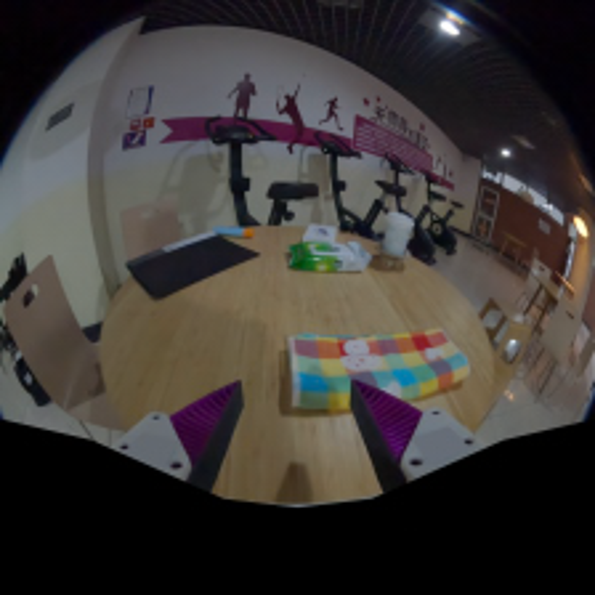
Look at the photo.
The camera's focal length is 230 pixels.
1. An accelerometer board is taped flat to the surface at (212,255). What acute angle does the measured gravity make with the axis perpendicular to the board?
About 3°.
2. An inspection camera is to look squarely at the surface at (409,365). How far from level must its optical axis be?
About 86°.
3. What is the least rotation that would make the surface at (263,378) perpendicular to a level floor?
About 90°.
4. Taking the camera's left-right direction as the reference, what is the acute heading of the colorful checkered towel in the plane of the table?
About 6°.
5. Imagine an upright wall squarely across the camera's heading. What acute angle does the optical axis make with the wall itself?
About 57°.
